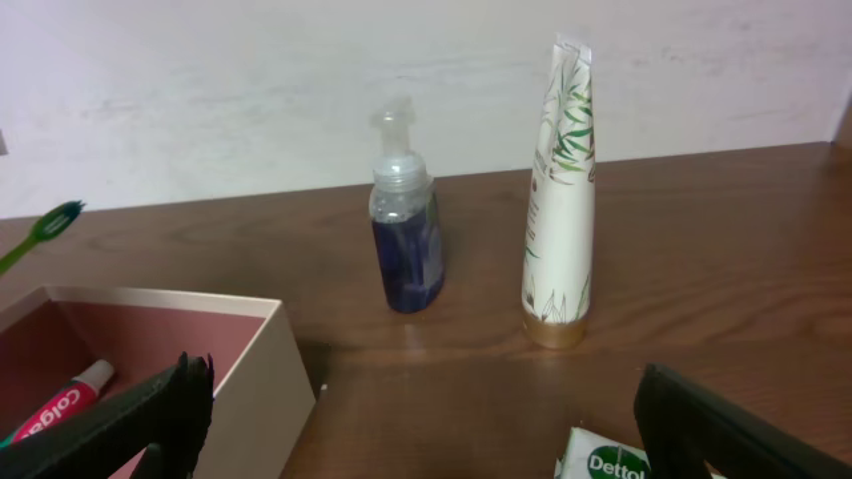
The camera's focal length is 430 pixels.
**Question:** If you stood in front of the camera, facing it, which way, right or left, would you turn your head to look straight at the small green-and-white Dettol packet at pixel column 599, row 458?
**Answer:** left

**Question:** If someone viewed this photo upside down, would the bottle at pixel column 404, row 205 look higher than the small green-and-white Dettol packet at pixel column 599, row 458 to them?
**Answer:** no

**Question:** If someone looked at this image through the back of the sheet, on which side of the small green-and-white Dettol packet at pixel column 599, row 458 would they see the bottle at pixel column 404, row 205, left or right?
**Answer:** right

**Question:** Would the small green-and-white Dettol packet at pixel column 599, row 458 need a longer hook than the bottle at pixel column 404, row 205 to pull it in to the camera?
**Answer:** no

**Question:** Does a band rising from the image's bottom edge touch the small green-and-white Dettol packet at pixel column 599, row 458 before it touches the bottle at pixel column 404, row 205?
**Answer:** yes

